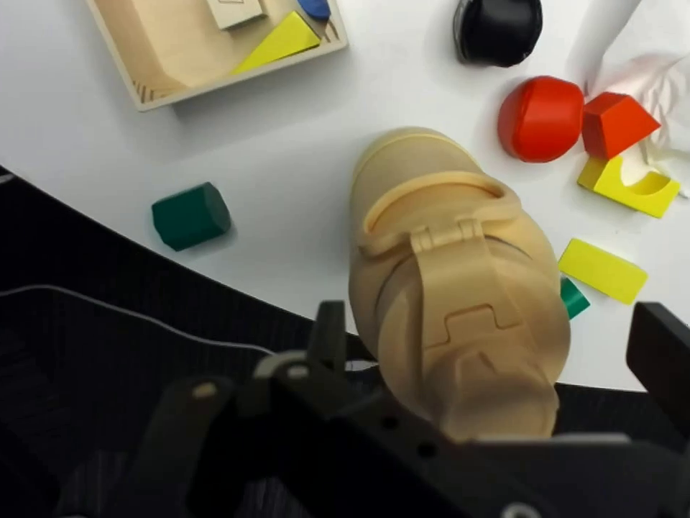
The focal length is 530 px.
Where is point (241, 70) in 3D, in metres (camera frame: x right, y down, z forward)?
(-0.067, -0.122, 0.347)

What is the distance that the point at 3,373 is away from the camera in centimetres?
142.1

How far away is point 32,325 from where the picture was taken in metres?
1.380

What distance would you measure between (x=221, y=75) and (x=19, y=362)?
4.382 ft

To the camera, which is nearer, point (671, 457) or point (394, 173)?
point (671, 457)

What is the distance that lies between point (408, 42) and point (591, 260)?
0.221 metres

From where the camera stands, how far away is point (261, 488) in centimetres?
152.4

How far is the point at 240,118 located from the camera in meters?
0.387

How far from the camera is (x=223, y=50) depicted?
369 mm

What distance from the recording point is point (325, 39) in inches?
12.22

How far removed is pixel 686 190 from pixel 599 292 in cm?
10.4

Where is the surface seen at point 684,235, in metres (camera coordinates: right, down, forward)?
(0.277, -0.019, 0.411)

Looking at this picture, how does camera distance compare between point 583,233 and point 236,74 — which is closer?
point 236,74

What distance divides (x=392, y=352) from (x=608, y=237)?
31.0cm

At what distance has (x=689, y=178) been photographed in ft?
1.276

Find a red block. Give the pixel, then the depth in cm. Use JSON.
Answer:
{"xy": [542, 119], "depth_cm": 33.9}

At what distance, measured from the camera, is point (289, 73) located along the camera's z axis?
37.5cm

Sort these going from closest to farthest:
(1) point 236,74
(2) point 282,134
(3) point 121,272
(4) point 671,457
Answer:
(4) point 671,457 < (1) point 236,74 < (2) point 282,134 < (3) point 121,272
